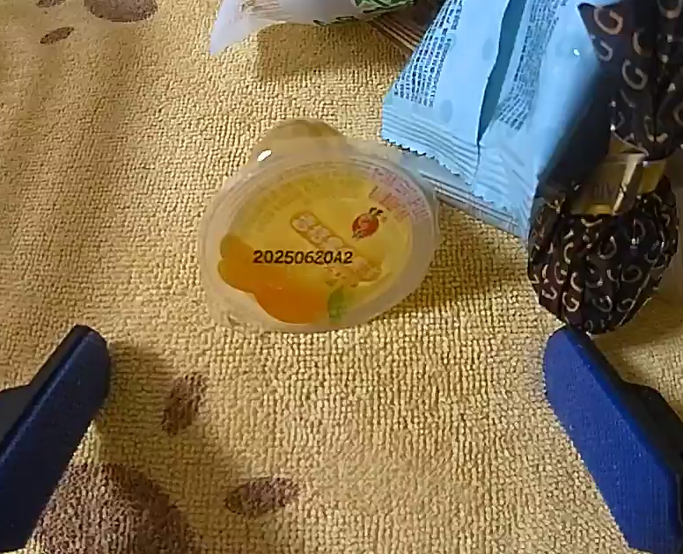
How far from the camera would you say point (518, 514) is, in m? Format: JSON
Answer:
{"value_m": 0.102}
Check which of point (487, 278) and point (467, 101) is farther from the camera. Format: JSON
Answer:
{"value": "point (487, 278)"}
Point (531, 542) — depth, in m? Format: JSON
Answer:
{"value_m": 0.100}
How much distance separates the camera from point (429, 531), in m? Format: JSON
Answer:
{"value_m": 0.102}
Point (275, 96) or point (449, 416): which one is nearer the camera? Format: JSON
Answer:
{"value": "point (449, 416)"}
